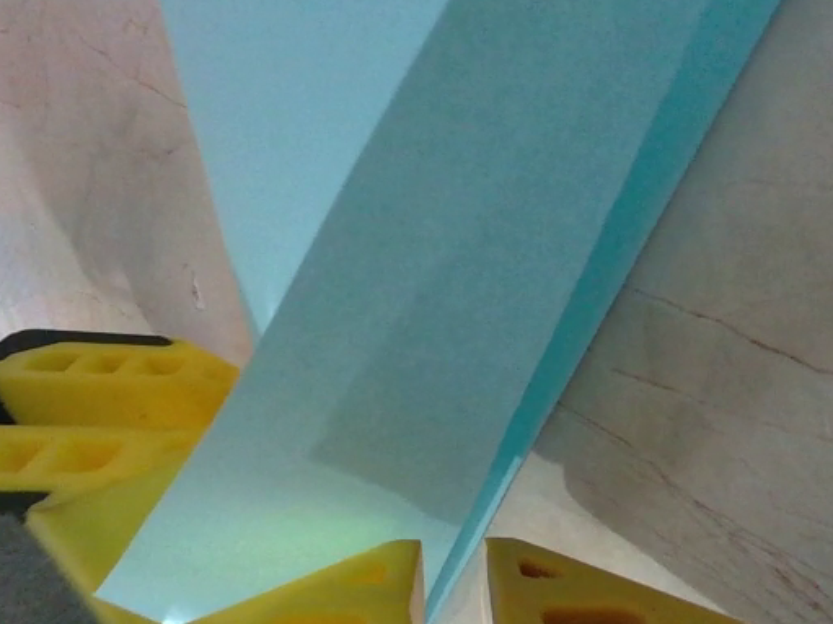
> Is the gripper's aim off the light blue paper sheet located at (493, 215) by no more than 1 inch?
no
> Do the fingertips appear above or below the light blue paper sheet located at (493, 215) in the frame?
below
